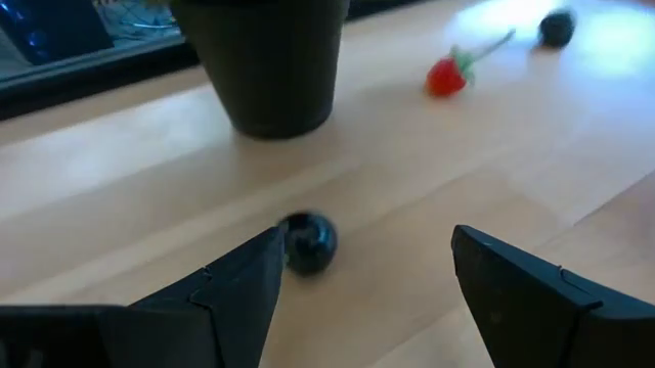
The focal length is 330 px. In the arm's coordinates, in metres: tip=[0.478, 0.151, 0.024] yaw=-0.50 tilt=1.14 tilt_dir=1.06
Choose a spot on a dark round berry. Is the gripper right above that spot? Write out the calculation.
Dark round berry: pixel (306, 243)
Where the gripper would land: (356, 280)
Error right in the image ≈ -0.019 m
Error up in the image ≈ 0.010 m
Image right, in the arm's axes = (cos(yaw), sin(yaw)) = (cos(-0.50), sin(-0.50)) = (0.878, -0.479)
Image up, in the arm's axes = (-sin(yaw), cos(yaw)) = (0.479, 0.878)
Move = error right * image right + error up * image up = -0.019 * (0.878, -0.479) + 0.010 * (0.479, 0.878) = (-0.012, 0.018) m
New position = tip + move = (0.478, 0.151) + (-0.012, 0.018) = (0.466, 0.169) m
Distance to move = sqrt((-0.012)^2 + 0.018^2) = 0.022 m
Lined up (within 0.02 m)? 0.022 >= 0.02, so no
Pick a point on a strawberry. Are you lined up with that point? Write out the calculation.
Strawberry: pixel (445, 77)
Where the gripper would land: (356, 280)
Error right in the image ≈ 0.066 m
Error up in the image ≈ 0.141 m
Image right, in the arm's axes = (cos(yaw), sin(yaw)) = (cos(-0.50), sin(-0.50)) = (0.878, -0.479)
Image up, in the arm's axes = (-sin(yaw), cos(yaw)) = (0.479, 0.878)
Move = error right * image right + error up * image up = 0.066 * (0.878, -0.479) + 0.141 * (0.479, 0.878) = (0.125, 0.092) m
New position = tip + move = (0.478, 0.151) + (0.125, 0.092) = (0.603, 0.243) m
Distance to move = sqrt(0.125^2 + 0.092^2) = 0.155 m
Lined up (within 0.02 m)? 0.155 >= 0.02, so no
